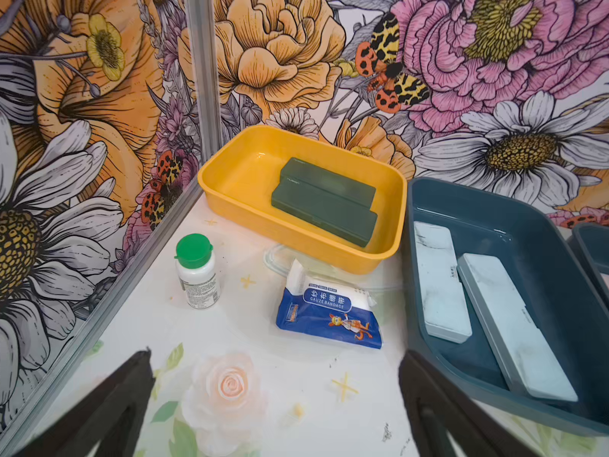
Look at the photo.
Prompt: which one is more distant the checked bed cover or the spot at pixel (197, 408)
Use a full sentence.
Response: I can't tell, because I don't see any checked bed cover.

Prompt: Tell me the distance from the camera to the green cap. Tell me briefly.
Response: Looks like 28.3 centimetres.

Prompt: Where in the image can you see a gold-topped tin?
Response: I don't see the gold-topped tin anywhere in the frame.

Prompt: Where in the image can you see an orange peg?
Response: I can't find the orange peg in this picture.

Prompt: What distance is there between the spot at pixel (186, 283) and the blue gauze bandage packet at (330, 312)? Tell me briefly.
Response: Close to 18.8 centimetres.

